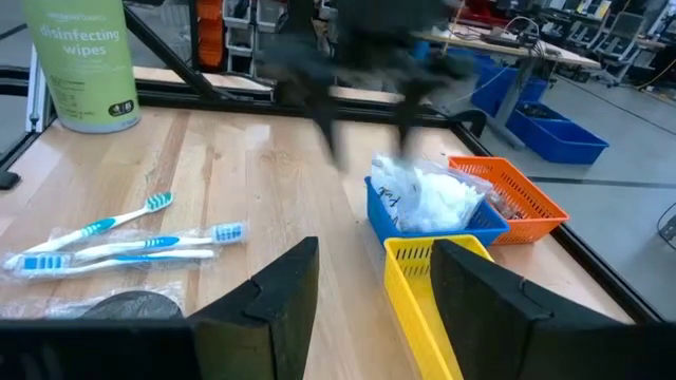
Q1. Which is the far one, the spot at pixel (525, 110) or the spot at pixel (192, 88)? Reply in plain English.
A1. The more distant is the spot at pixel (525, 110).

Q2. Guess how far the spot at pixel (63, 208) is from the lens. Reply in plain English.
A2. Roughly 37.5 cm.

Q3. how far behind the spot at pixel (400, 279), depth-wise, is the spot at pixel (250, 219)? Reply in plain English.
A3. By about 10.5 cm.

Q4. Give an estimate of the distance between the spot at pixel (502, 143) and the spot at pixel (250, 219). Reply in plain English.
A4. roughly 301.0 cm

Q5. the depth at the spot at pixel (502, 143)? Reply in plain English.
A5. About 297.2 cm.

